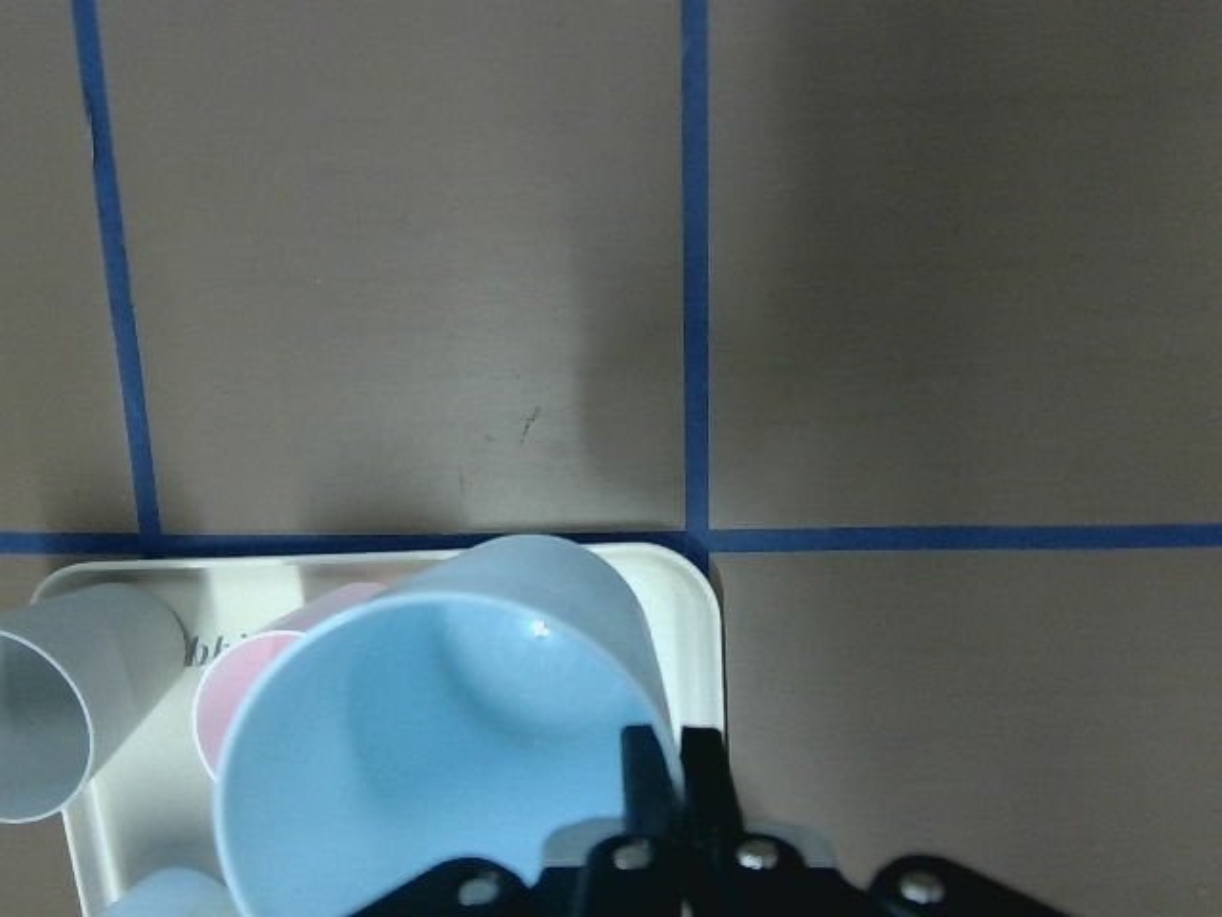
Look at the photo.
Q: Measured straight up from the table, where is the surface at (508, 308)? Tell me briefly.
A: Its height is 0.0 centimetres.
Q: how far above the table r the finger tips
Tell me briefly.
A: I'd estimate 21.6 centimetres.
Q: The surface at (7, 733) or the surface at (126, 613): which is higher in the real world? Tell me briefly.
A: It's the surface at (7, 733).
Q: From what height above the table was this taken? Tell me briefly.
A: The camera is at 36.3 centimetres.
